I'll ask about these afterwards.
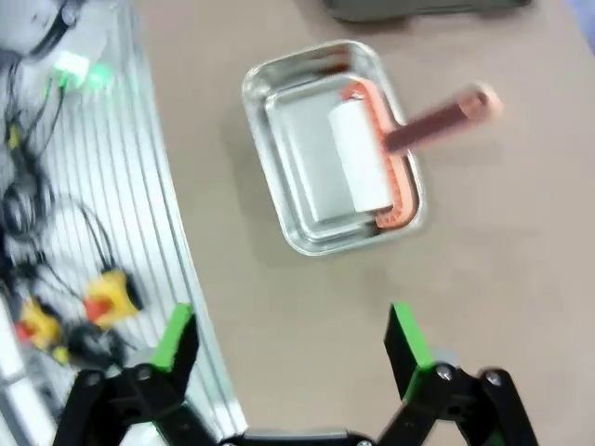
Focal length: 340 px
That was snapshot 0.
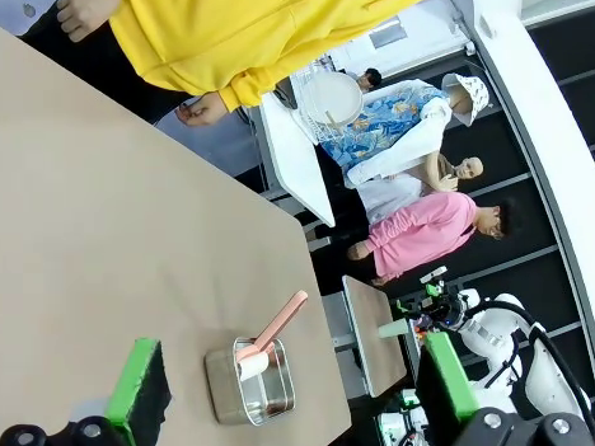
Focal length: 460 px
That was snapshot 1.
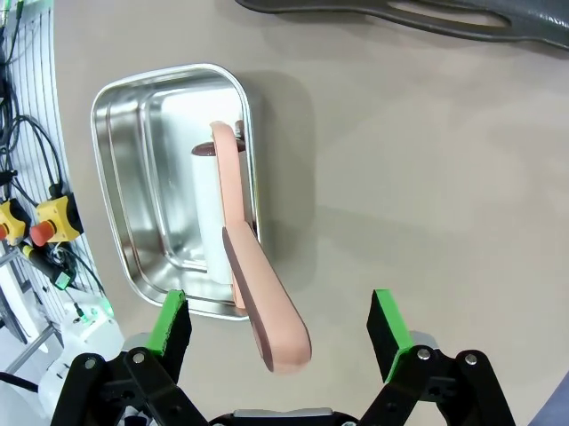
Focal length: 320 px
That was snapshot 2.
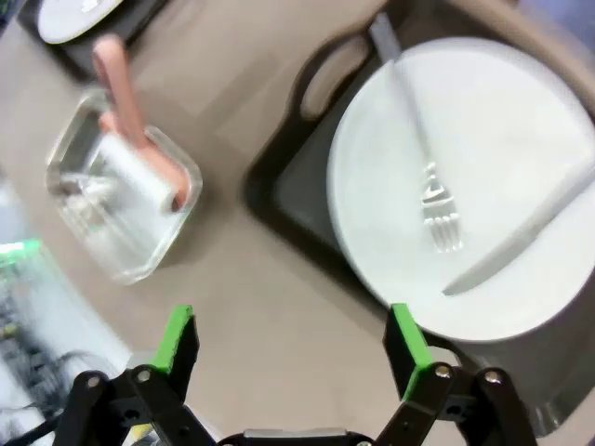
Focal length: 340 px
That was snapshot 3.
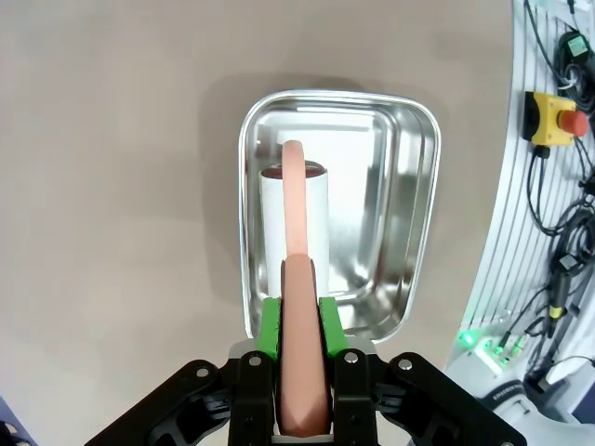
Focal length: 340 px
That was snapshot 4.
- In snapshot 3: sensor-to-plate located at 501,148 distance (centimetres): 25
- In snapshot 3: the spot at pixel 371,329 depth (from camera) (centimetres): 29
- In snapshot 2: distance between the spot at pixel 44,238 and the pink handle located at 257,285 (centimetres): 50
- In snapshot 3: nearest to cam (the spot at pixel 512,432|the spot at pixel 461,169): spot at pixel 512,432
